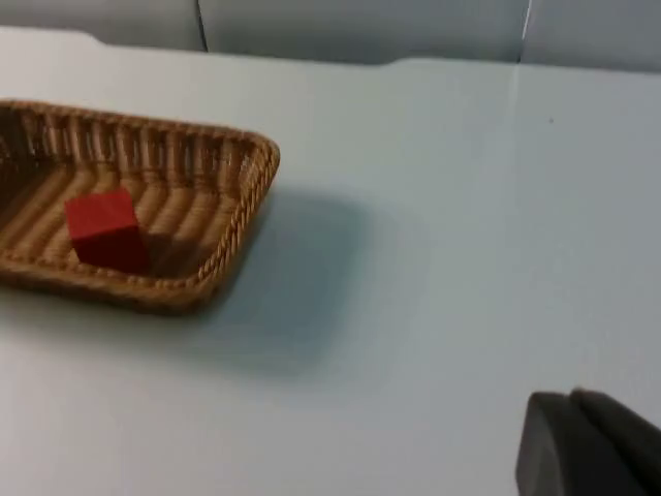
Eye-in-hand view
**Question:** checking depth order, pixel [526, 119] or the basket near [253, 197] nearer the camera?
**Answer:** the basket near [253, 197]

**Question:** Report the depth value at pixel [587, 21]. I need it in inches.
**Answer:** roughly 27.9 in

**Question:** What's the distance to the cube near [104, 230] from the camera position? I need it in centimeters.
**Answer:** roughly 48.4 cm

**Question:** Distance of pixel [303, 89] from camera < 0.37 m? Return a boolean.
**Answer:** false

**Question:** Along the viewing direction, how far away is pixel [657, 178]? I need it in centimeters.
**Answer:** roughly 60.7 cm

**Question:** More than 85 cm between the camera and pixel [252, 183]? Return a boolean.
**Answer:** false

